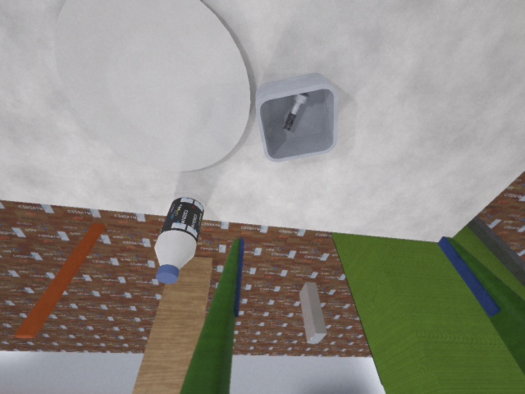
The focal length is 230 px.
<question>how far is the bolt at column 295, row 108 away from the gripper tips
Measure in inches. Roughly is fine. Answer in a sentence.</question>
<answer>The bolt at column 295, row 108 is located 10 in from the end effector's fingertips.</answer>
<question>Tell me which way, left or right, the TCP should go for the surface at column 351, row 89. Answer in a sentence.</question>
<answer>The surface at column 351, row 89 is positioned to the gripper's right.</answer>
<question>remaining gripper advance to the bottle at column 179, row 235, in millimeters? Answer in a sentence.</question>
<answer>Along the gripper's pointing direction, the bottle at column 179, row 235 lies ahead of the fingertips by 165 mm.</answer>
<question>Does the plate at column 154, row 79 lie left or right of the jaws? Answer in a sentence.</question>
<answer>Aligning the TCP with the plate at column 154, row 79 requires a shift to the left.</answer>
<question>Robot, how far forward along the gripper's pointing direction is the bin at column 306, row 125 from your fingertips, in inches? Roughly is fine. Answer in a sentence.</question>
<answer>Projected onto the approach axis, the distance from the fingertips to the bin at column 306, row 125 comes to 11 in.</answer>
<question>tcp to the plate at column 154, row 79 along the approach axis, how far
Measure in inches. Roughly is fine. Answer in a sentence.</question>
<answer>Only counting the approach direction, the plate at column 154, row 79 is forward of the fingertip plane by 10 in.</answer>
